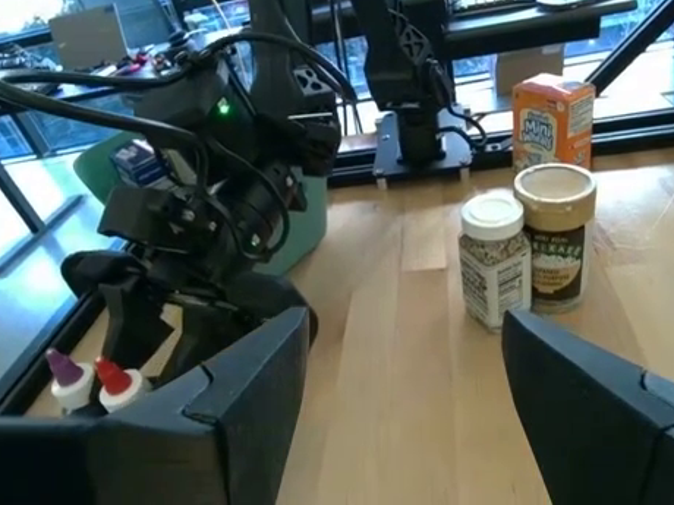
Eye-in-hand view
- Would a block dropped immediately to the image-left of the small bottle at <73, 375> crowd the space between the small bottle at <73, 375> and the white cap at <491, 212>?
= no
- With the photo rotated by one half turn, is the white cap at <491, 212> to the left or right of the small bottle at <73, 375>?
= left
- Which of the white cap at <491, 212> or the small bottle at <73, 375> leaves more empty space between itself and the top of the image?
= the small bottle
